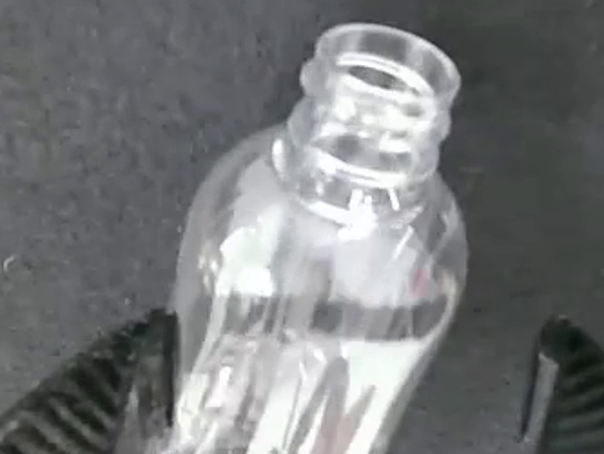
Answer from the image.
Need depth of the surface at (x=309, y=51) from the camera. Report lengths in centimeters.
12.6 centimetres
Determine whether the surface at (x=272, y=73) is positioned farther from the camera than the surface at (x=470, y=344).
No
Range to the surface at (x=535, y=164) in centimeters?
13.3 centimetres
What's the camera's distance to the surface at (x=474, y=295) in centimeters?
15.2 centimetres
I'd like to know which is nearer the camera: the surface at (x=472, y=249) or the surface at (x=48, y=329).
The surface at (x=472, y=249)
